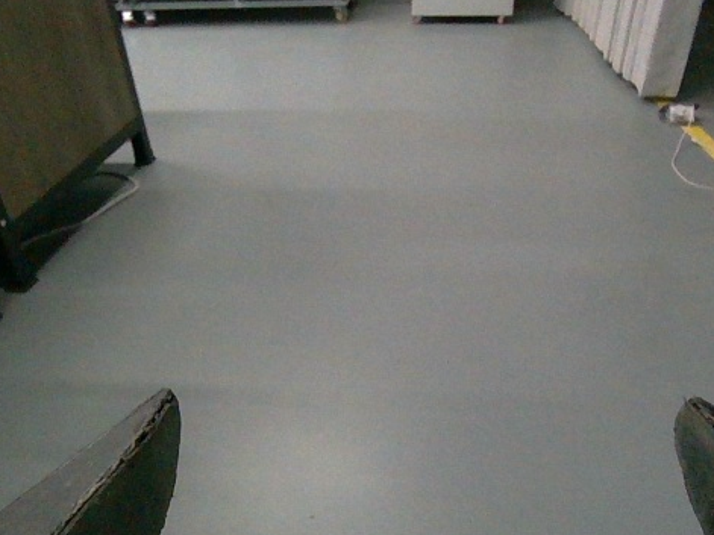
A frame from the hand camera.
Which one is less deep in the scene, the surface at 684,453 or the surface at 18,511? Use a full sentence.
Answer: Looking at the surface at 684,453 and the surface at 18,511, what sits nearer the lens is the surface at 18,511.
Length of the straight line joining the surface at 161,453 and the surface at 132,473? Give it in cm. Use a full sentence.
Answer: The straight-line distance between the surface at 161,453 and the surface at 132,473 is 0.9 cm.
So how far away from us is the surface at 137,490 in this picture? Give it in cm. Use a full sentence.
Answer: Relative to the camera, the surface at 137,490 sits at a depth of 8.3 cm.
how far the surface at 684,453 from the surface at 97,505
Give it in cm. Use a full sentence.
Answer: The distance from the surface at 684,453 to the surface at 97,505 is 8.7 cm.
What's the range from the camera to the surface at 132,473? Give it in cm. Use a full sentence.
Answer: The image puts the surface at 132,473 at a depth of 8.2 cm.
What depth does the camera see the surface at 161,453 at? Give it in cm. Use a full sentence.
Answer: The surface at 161,453 appears at a camera distance of 9.0 cm.
